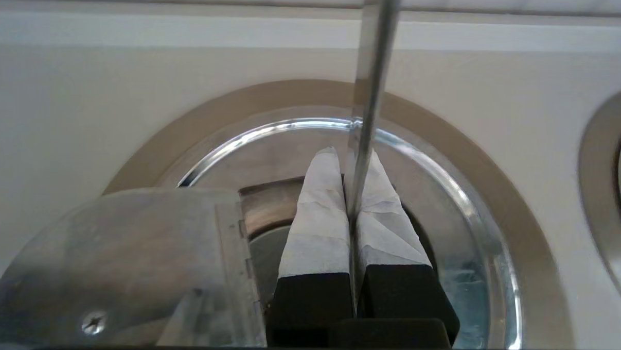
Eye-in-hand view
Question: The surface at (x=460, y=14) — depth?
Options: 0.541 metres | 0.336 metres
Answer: 0.336 metres

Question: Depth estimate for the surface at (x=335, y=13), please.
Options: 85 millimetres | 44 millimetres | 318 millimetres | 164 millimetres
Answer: 318 millimetres

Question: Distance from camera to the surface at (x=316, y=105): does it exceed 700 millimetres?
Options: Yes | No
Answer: No

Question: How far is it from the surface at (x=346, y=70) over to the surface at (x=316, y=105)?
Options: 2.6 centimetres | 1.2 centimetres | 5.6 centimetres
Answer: 5.6 centimetres

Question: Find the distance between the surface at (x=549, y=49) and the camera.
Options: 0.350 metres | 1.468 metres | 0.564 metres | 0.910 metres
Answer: 0.350 metres

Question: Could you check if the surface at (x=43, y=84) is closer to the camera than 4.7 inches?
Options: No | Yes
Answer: No

